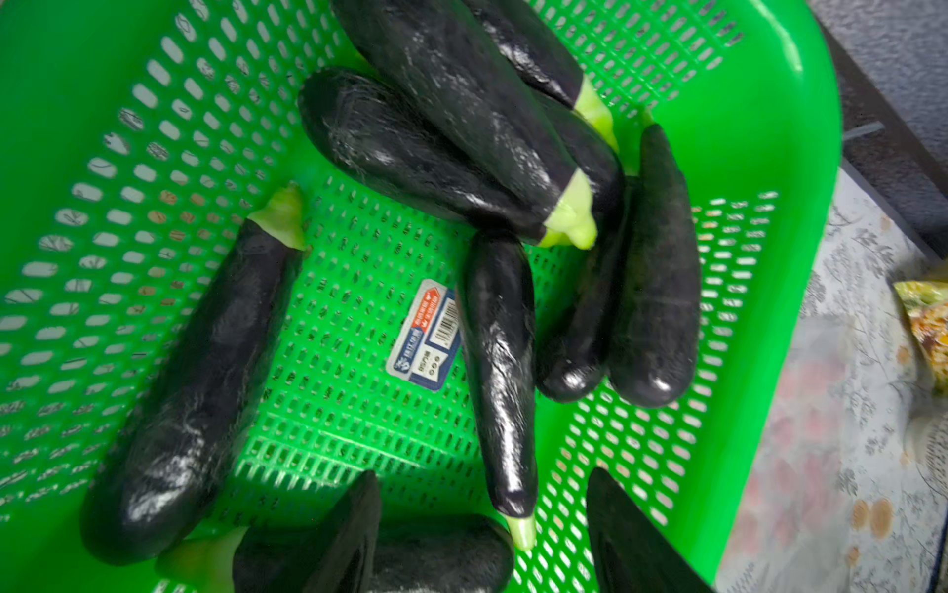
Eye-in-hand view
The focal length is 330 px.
If the basket at (153, 139) is the target, which direction of camera turn would correct the aim, left or right?
left
Moving the basket at (153, 139) away from the photo's centre by pulling: which side is the puller on, right or left?
left
